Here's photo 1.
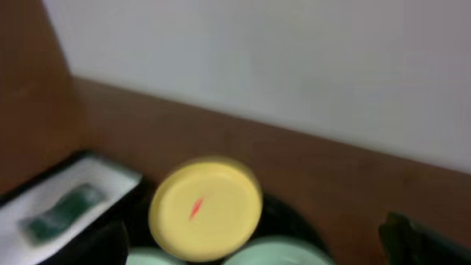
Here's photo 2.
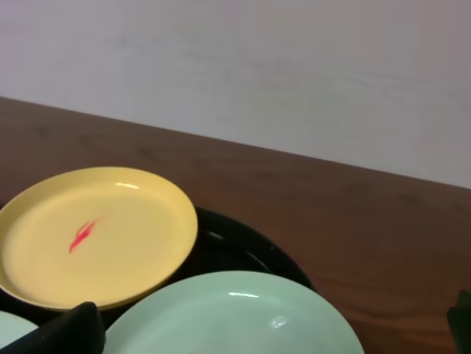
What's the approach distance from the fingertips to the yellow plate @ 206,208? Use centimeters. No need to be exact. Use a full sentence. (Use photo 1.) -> Along the gripper's pointing direction, the yellow plate @ 206,208 lies ahead of the fingertips by 29 cm.
